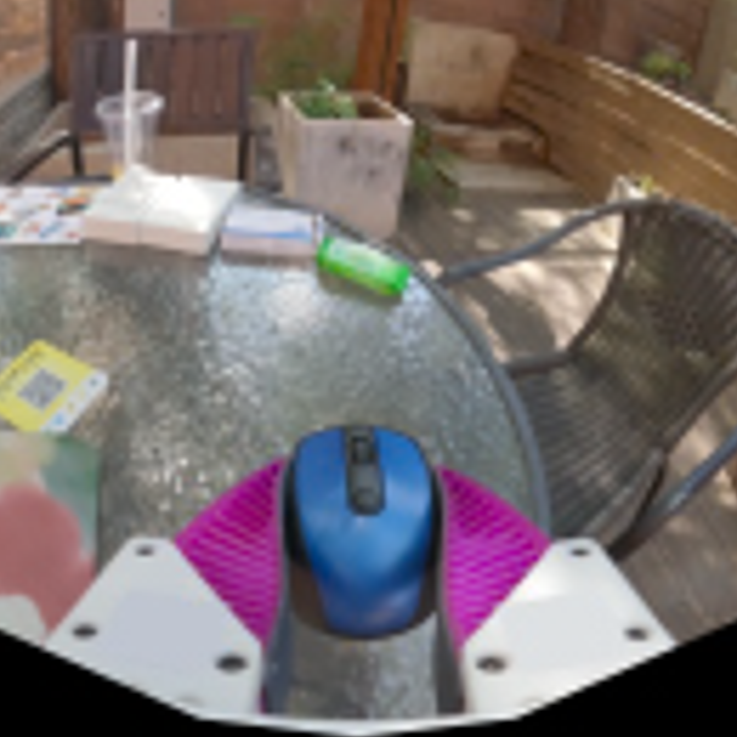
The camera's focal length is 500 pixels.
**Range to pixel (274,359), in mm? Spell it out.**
Three hundred ninety-one millimetres

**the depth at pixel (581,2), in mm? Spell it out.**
Two thousand three hundred forty-one millimetres

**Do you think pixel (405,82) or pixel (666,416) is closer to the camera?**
Pixel (666,416)

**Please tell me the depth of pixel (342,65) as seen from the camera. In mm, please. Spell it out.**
Two thousand nine hundred millimetres

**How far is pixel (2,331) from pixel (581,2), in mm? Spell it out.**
Three thousand four hundred ninety-five millimetres

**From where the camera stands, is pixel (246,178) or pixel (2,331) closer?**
Pixel (2,331)

